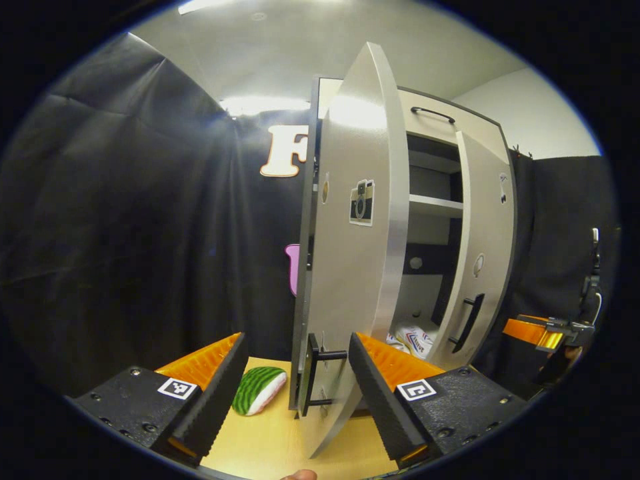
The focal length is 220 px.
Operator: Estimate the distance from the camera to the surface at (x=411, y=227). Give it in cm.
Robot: 65.5
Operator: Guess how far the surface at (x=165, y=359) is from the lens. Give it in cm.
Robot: 48.2
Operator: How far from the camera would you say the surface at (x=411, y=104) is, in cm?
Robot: 36.9
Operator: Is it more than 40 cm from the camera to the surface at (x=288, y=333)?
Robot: yes
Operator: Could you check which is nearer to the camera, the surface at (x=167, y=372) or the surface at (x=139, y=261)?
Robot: surface at (x=167, y=372)
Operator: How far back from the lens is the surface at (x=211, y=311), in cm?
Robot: 81.1
